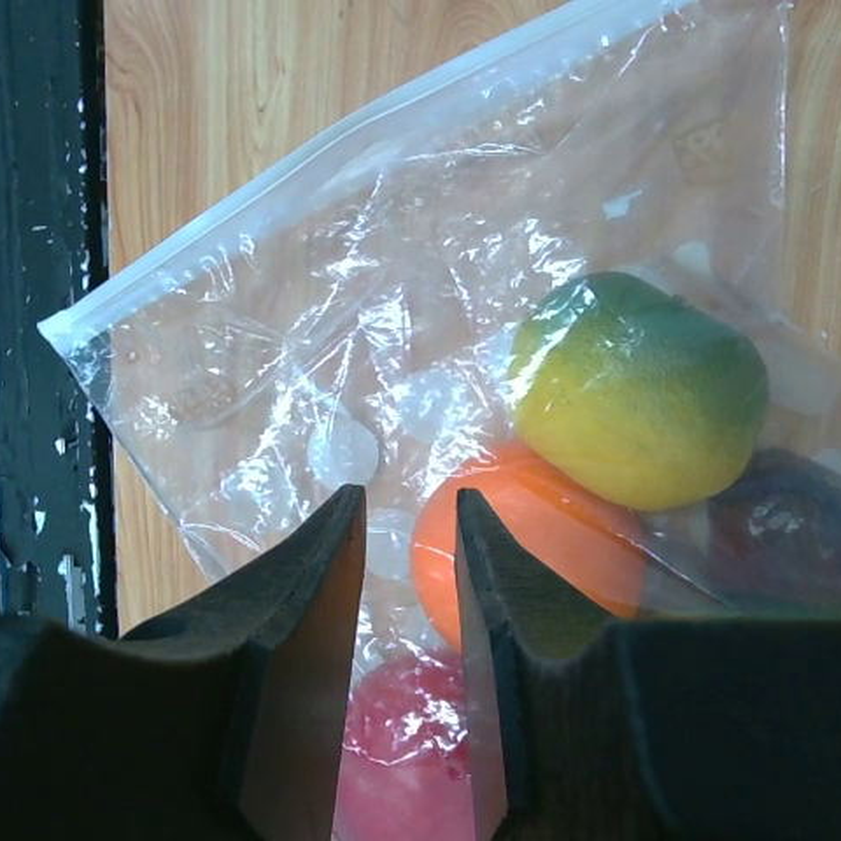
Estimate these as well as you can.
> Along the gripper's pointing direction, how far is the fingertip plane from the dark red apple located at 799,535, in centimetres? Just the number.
1.8
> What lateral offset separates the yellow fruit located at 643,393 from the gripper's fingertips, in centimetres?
5.8 to the right
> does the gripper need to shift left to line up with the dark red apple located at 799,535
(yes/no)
no
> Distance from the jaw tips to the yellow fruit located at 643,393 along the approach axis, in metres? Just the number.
0.034
